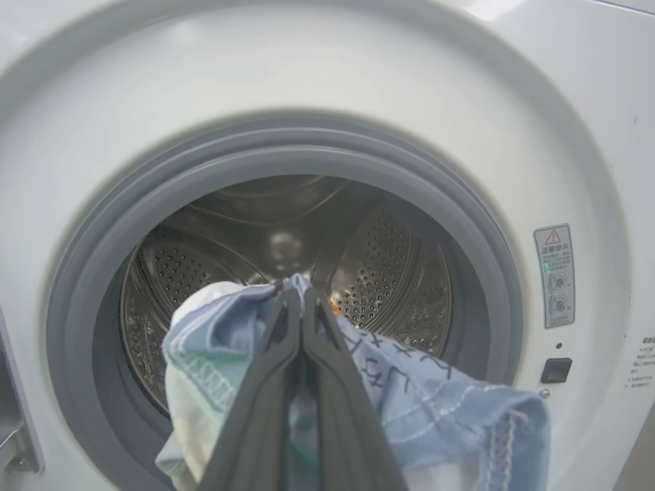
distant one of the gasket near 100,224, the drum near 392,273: The drum.
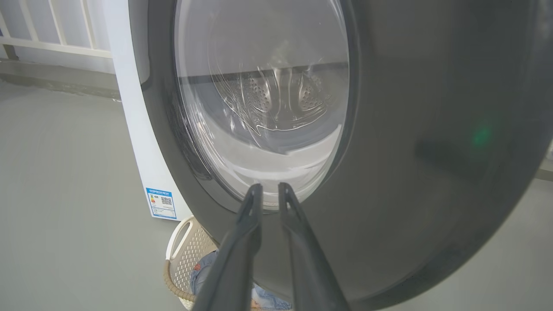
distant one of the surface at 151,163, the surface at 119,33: The surface at 151,163.
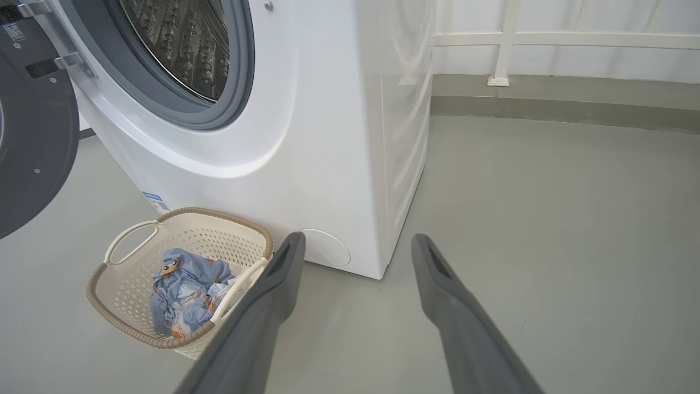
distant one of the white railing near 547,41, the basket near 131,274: The white railing.
